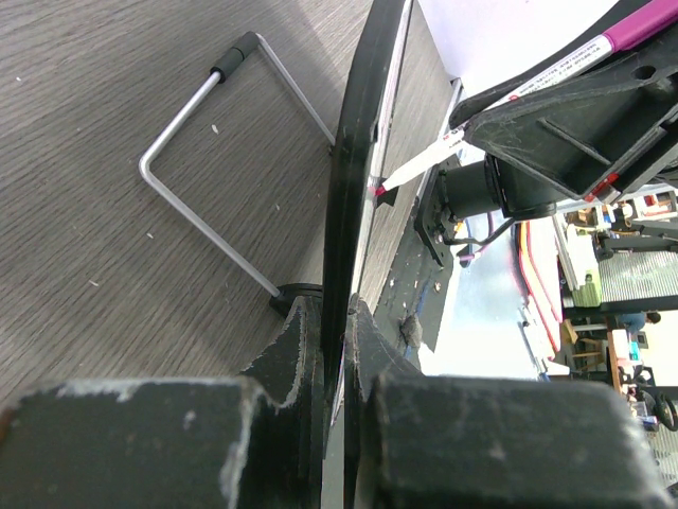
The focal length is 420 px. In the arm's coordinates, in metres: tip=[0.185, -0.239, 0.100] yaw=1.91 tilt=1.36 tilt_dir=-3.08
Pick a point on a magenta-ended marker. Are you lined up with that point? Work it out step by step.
Magenta-ended marker: pixel (643, 29)
Where the gripper would land if it went straight down: (185, 333)
Offset right in the picture: about 0.089 m
Offset up in the picture: about 0.131 m
Picture right, in the arm's axes = (cos(yaw), sin(yaw)) = (cos(1.91), sin(1.91)) = (-0.333, 0.943)
Picture up, in the arm's axes = (-sin(yaw), cos(yaw)) = (-0.943, -0.333)
Move = offset right * picture right + offset up * picture up = 0.089 * (-0.333, 0.943) + 0.131 * (-0.943, -0.333) = (-0.153, 0.040) m
Target = tip + move = (0.185, -0.239) + (-0.153, 0.040) = (0.032, -0.199) m
Length of the move = sqrt((-0.153)^2 + 0.040^2) = 0.158 m
Lined up (within 0.02 m)? 0.158 >= 0.02, so no
